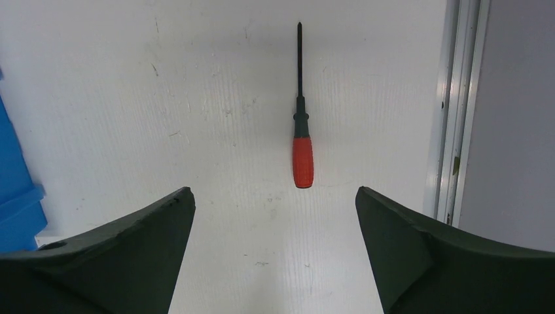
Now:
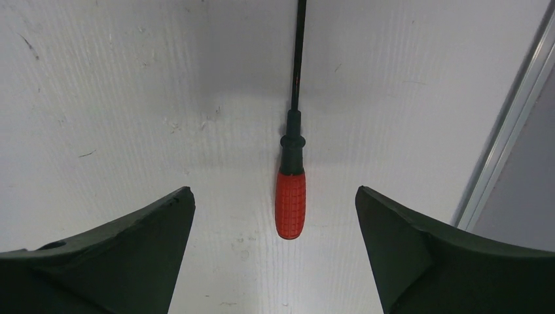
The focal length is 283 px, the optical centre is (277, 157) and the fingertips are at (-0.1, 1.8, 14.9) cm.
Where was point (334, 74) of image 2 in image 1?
[322, 73]
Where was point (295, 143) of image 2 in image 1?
[302, 116]
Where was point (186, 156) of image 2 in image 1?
[234, 133]
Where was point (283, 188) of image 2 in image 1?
[296, 148]
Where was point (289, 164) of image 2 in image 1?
[299, 130]
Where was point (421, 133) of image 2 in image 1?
[387, 109]
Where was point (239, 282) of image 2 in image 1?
[270, 241]
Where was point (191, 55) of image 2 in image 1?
[239, 67]
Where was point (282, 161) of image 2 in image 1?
[295, 131]
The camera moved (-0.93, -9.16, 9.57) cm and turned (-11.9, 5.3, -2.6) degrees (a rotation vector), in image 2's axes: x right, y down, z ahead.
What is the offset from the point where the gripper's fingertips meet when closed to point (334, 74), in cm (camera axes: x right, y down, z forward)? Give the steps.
Match in image 1: (322, 73)
Lens distortion: small
Without the rotation = (322, 73) rotated by (11.9, -5.3, 2.6) degrees = (304, 7)
Parallax in y = 7 − 74 = -67 px
Pixels from centre = 7 − 157 = -150 px
Depth = (focal length × move down − pixels from centre × move ahead) / parallax = (283 × (-9.16) − (-150) × 9.57) / (-67) = (-2592.28 − (-1435.5)) / (-67) = -1156.78 / (-67) = 17.3 cm
Right of the camera = (x − centre x) × depth / focal length = (334 − 277) × 17.3 / 283 = 3.5 cm
Down from the camera = (y − centre y) × depth / focal length = (74 − 157) × 17.3 / 283 = -5.1 cm
From the fingertips = (right, down, depth) − fingertips = (3.5, -5.1, 17.3) − (-0.1, 1.8, 14.9) = (3.6, -6.9, 2.4) cm
If I closed now, would that point be between the fingertips? no
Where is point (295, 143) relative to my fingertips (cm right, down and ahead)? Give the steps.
Match in image 1: (302, 116)
Lens distortion: small
Without the rotation = (302, 116) rotated by (11.9, -5.3, 2.6) degrees = (280, 54)
Parallax in y = 54 − 143 = -89 px
Pixels from centre = 54 − 157 = -103 px
Depth = (focal length × move down − pixels from centre × move ahead) / parallax = (283 × (-9.16) − (-103) × 9.57) / (-89) = (-2592.28 − (-985.71)) / (-89) = -1606.57 / (-89) = 18.1 cm
Right of the camera = (x − centre x) × depth / focal length = (295 − 277) × 18.1 / 283 = 1.2 cm
Down from the camera = (y − centre y) × depth / focal length = (143 − 157) × 18.1 / 283 = -0.9 cm
From the fingertips = (right, down, depth) − fingertips = (1.2, -0.9, 18.1) − (-0.1, 1.8, 14.9) = (1.3, -2.7, 3.2) cm
If I closed now, would that point be between the fingertips? no
